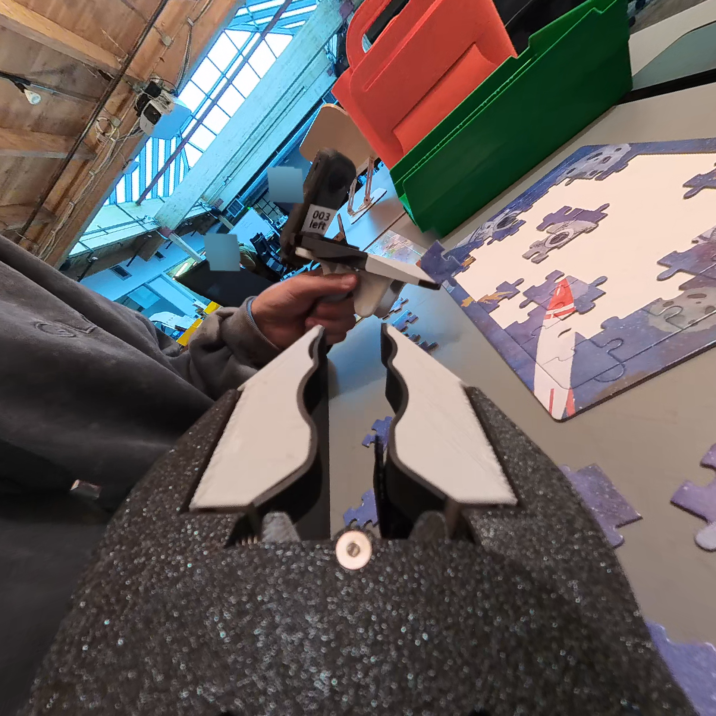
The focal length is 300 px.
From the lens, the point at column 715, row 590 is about 10 centimetres away.
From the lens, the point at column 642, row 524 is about 13 centimetres away.
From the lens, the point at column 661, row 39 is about 40 centimetres away.
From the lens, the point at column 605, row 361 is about 18 centimetres away.
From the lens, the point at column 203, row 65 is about 476 centimetres away.
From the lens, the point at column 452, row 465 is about 7 centimetres away.
